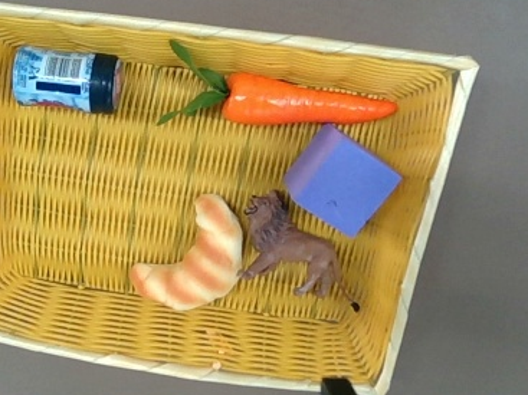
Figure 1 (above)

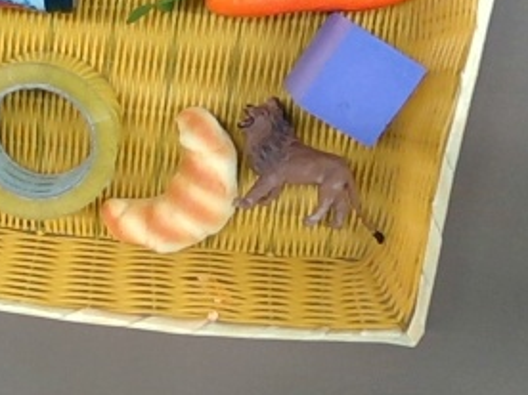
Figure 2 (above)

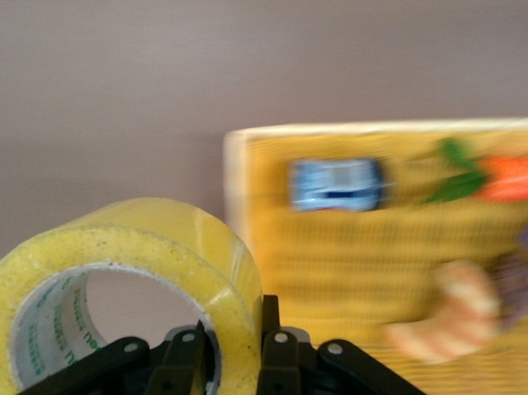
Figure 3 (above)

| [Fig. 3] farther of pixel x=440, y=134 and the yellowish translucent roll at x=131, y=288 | The yellowish translucent roll at x=131, y=288. |
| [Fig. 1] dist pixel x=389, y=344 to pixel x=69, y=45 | 0.354 metres. |
